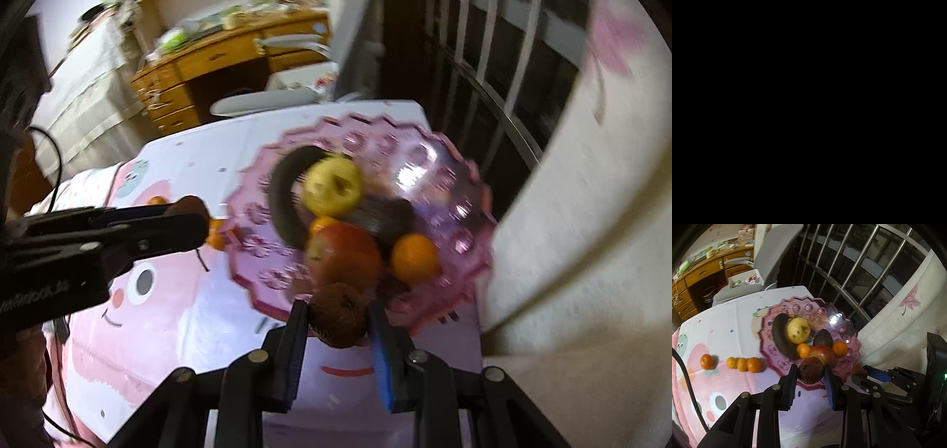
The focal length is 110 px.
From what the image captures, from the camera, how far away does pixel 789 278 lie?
80.9 centimetres

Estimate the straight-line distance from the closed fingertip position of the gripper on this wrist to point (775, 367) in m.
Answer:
0.096

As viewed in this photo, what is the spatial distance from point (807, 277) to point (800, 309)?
42.9 centimetres

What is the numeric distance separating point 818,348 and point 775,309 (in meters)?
0.159

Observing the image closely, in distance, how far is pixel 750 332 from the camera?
289 mm

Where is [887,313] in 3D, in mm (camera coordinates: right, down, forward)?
(179, -61, 185)

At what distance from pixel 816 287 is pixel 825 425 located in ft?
2.173

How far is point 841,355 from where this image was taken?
0.875 feet

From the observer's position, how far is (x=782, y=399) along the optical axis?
0.227ft

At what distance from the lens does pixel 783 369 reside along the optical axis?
0.700ft

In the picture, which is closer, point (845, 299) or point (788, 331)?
point (788, 331)

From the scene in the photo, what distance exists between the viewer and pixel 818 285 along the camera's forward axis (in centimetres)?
56.1

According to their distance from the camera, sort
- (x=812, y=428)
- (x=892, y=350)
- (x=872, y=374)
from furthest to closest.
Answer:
(x=892, y=350) > (x=812, y=428) > (x=872, y=374)

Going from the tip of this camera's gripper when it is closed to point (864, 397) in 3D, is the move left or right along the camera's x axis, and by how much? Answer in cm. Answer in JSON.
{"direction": "right", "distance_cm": 4.4}

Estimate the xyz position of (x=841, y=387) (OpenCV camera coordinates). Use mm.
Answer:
(27, 37, 78)

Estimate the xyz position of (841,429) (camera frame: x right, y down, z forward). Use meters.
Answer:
(0.093, 0.254, 0.215)

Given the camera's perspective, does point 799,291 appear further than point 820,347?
Yes

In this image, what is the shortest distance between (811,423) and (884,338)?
28.1 centimetres

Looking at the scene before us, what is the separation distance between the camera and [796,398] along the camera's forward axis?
239 mm

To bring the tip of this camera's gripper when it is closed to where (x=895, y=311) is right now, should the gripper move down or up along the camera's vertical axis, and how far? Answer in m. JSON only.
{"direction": "up", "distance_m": 0.096}

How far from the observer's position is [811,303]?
33.1 centimetres

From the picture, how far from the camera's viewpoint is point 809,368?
0.113 m

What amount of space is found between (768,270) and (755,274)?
0.339m

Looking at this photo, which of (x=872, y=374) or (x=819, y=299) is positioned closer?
(x=872, y=374)

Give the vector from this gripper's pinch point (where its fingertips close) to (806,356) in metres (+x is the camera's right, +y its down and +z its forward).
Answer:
(-0.005, 0.005, 0.133)

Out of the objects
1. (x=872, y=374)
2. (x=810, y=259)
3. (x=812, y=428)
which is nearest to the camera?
(x=872, y=374)

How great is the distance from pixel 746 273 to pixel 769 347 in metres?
0.775
